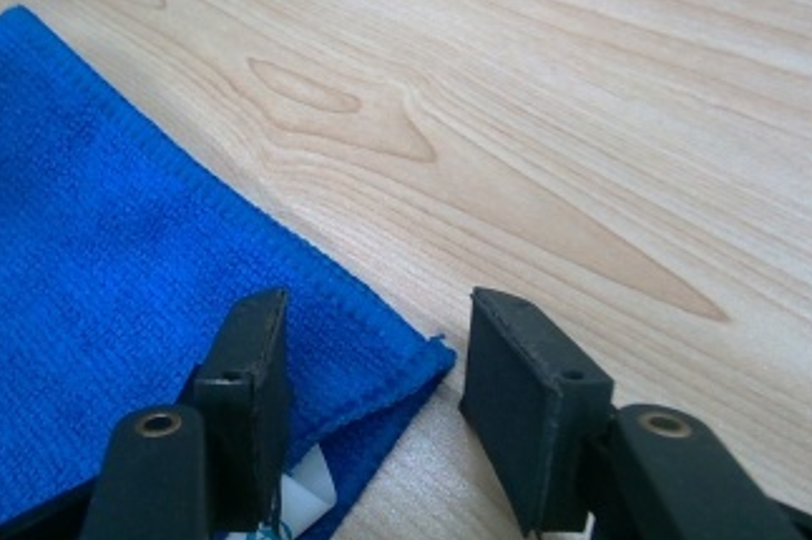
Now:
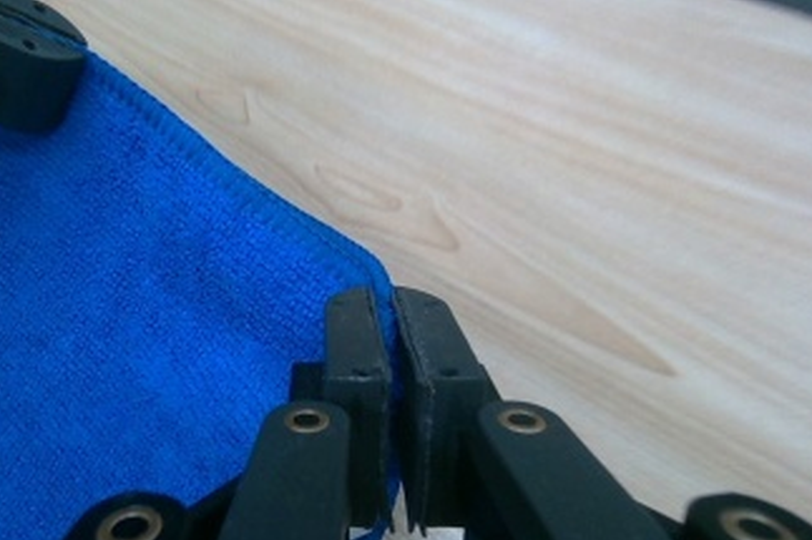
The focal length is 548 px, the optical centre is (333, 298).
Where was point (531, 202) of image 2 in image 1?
[533, 95]
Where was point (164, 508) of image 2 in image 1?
on the gripper
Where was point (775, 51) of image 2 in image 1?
out of view
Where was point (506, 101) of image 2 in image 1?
out of view
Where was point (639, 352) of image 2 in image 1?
[679, 291]
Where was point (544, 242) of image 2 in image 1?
[550, 147]
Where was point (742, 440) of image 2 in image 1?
out of view
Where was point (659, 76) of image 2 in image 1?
out of view
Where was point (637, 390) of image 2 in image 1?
[676, 342]
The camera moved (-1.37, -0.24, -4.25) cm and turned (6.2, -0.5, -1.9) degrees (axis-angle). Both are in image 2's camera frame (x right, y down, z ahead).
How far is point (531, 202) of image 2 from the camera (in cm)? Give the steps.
Same point in image 1: (533, 95)
Lens distortion: small
Corrected for the turn = (533, 95) rotated by (-6.2, 0.5, 1.9) degrees = (537, 166)
Disparity in y = 166 - 202 = -36 px
Pixels from centre = 166 - 298 = -132 px
Depth = (focal length * move down - pixels from centre * move ahead) / disparity = (548 * (-0.24) - (-132) * (-4.25)) / (-36) = (-131.52 - 561) / (-36) = -692.52 / (-36) = 19.2 cm
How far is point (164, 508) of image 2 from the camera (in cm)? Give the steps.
Same point in image 1: it moves with the camera, so can't triangulate
Depth ≈ 5.7 cm
